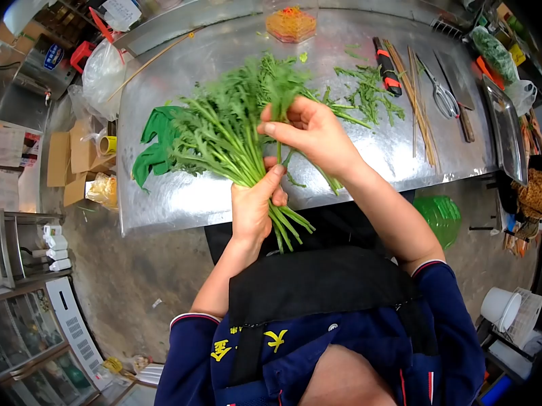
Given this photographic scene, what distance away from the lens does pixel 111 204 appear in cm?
66.6

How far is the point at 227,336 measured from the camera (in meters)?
0.20

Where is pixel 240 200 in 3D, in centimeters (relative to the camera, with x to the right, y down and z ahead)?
(-4.0, -0.3, 27.2)

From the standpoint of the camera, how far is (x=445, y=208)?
0.84 metres

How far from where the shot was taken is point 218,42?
43.6 centimetres

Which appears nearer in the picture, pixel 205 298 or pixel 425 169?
pixel 205 298

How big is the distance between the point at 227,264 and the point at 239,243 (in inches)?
1.58

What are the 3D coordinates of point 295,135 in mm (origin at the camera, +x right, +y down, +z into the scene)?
(25, -68, 202)

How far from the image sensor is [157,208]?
17.06 inches

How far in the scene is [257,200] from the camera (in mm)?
263

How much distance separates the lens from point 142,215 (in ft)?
1.43

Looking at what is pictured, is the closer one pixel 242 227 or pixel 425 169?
pixel 242 227

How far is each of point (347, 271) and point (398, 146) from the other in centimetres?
32.9

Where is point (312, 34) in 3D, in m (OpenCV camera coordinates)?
(0.121, -0.460, 0.423)

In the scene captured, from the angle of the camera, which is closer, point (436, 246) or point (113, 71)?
point (436, 246)

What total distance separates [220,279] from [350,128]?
1.276 feet

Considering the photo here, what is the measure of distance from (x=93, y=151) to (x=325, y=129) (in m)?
1.47

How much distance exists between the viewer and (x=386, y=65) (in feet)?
1.30

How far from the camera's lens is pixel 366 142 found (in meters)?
0.40

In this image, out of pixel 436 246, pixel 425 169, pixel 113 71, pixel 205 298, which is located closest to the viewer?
pixel 436 246

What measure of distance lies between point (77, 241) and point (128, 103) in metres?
1.70

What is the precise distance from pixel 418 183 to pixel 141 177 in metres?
0.66

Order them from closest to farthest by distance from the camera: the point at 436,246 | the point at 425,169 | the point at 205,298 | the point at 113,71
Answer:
the point at 436,246 → the point at 205,298 → the point at 425,169 → the point at 113,71
